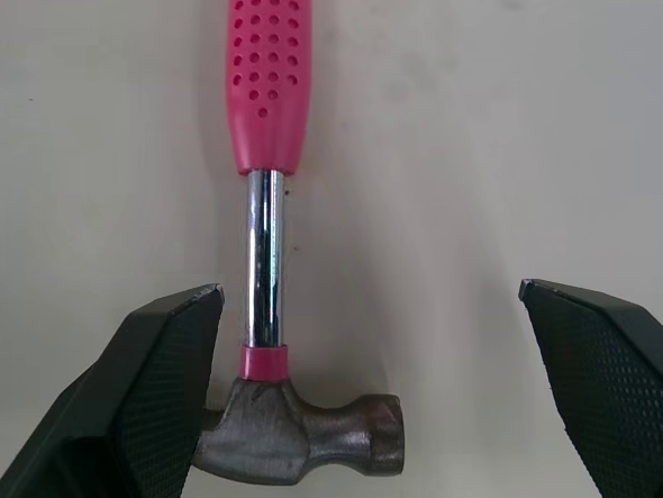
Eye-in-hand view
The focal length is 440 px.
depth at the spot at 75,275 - 4.4 inches
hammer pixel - 264,256
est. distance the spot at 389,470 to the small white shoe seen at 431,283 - No small white shoe visible
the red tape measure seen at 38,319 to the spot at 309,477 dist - Not in view
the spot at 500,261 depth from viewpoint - 4.6 inches
